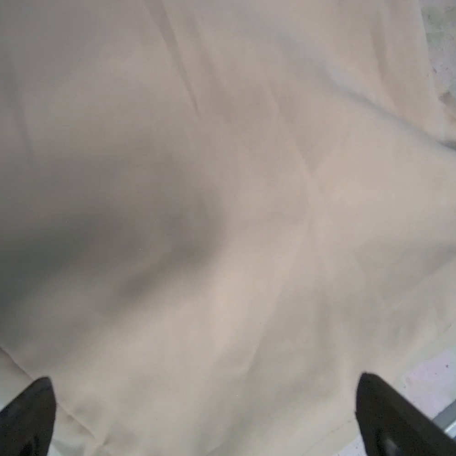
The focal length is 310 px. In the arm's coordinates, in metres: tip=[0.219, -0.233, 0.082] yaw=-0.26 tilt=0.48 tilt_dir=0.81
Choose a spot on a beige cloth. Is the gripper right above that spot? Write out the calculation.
Beige cloth: at (126, 118)
Spot straight below the gripper: (169, 306)
Offset right in the image ≈ -0.021 m
Offset up in the image ≈ 0.090 m
Image right, in the arm's axes = (cos(yaw), sin(yaw)) = (cos(-0.26), sin(-0.26)) = (0.966, -0.257)
Image up, in the arm's axes = (-sin(yaw), cos(yaw)) = (0.257, 0.966)
Move = offset right * image right + offset up * image up = -0.021 * (0.966, -0.257) + 0.090 * (0.257, 0.966) = (0.003, 0.092) m
Goal = tip + move = (0.219, -0.233) + (0.003, 0.092) = (0.222, -0.141) m
Distance to move = sqrt(0.003^2 + 0.092^2) = 0.092 m
Lined up (within 0.02 m)? 0.092 >= 0.02, so no
